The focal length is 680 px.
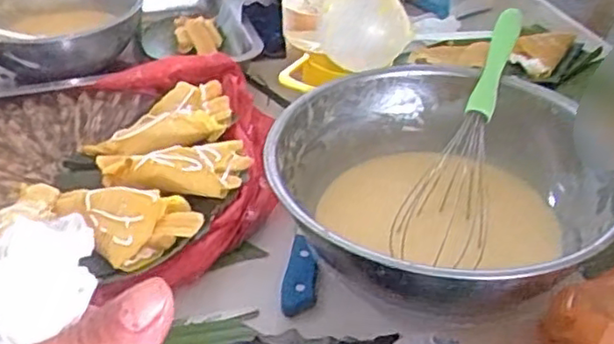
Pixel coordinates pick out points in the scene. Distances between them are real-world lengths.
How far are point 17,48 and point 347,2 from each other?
336mm

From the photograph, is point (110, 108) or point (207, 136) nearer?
point (207, 136)

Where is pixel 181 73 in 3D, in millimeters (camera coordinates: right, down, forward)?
(-127, -99, 687)

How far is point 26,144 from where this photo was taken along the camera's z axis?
65.0cm

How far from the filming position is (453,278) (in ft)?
1.252

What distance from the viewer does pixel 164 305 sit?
0.665 ft

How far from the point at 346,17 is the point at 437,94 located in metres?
0.124

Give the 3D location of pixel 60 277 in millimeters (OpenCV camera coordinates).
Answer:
(-73, 31, 205)

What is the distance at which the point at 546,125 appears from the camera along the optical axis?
0.542 metres

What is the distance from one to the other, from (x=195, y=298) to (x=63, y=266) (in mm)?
306

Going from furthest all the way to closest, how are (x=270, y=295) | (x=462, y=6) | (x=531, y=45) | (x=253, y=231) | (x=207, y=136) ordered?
(x=462, y=6)
(x=531, y=45)
(x=207, y=136)
(x=253, y=231)
(x=270, y=295)

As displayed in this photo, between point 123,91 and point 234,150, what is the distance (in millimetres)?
171

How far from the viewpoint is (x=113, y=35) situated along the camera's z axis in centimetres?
71.7

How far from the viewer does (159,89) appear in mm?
684

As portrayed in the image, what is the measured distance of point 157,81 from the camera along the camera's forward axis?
68.1cm

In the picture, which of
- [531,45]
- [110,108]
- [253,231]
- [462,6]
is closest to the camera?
[253,231]

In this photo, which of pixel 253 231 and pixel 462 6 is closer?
pixel 253 231

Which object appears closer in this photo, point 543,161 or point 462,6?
point 543,161

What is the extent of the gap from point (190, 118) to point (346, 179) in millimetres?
153

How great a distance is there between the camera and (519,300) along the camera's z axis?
0.446 m

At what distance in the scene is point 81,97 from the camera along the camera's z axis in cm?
69.0

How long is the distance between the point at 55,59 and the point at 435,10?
473mm

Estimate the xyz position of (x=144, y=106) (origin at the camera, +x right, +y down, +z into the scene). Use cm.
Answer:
(-16.3, -6.6, 68.3)
